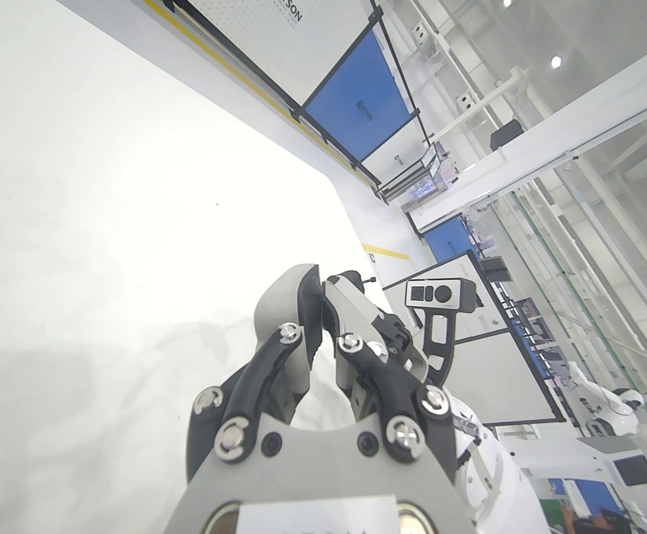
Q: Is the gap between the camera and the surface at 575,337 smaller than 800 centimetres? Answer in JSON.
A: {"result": true}
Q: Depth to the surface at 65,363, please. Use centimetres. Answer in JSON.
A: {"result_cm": 14.1}
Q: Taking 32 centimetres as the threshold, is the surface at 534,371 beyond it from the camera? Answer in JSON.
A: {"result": true}
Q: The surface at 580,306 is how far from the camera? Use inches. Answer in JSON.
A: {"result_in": 135.5}
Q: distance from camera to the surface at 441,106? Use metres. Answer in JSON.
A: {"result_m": 4.105}
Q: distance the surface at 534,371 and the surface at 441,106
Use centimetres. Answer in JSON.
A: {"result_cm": 505.4}
